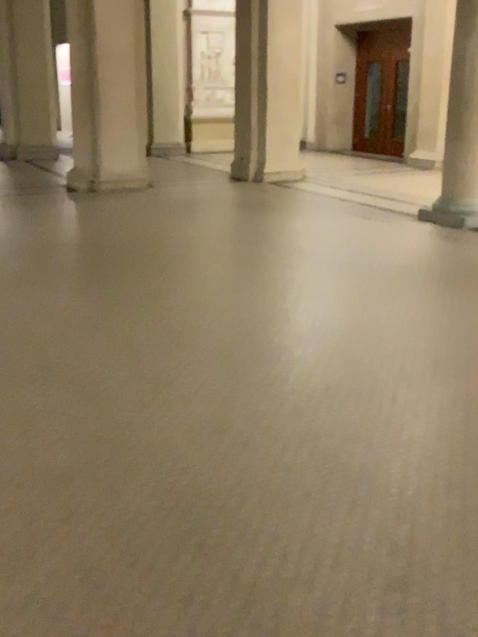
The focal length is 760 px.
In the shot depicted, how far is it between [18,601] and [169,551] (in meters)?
0.49

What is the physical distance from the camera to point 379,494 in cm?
286

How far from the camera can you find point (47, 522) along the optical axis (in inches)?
106

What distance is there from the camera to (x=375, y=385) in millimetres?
3830

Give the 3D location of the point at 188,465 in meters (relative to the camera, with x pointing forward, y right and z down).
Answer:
(3.07, -0.20, 0.58)

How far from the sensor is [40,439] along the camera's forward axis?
3265 millimetres

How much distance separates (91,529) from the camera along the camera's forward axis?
2.64 metres

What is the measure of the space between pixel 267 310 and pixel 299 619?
115 inches

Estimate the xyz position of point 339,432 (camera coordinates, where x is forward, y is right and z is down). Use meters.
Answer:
(3.33, 0.44, 0.50)

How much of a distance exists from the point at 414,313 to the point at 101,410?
7.60 ft

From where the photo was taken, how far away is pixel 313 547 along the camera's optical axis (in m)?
2.54

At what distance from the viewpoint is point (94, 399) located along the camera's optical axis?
3652 mm

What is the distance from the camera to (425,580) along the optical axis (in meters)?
2.39

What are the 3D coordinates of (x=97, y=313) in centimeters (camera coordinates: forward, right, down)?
(491, -91, -3)

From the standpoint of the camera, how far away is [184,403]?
3.62m
